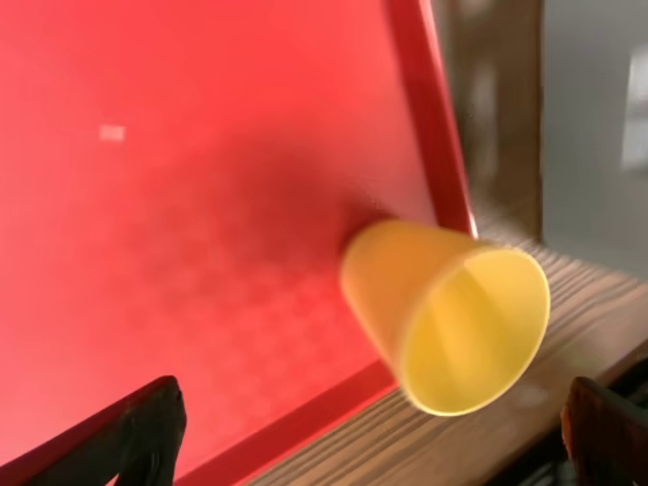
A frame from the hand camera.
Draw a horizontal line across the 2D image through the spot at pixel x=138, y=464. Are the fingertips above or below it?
above

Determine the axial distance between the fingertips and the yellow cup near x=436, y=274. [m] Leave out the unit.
0.066

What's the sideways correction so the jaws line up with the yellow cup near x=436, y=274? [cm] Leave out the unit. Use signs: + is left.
-2.1

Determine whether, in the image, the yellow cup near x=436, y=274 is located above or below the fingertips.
above

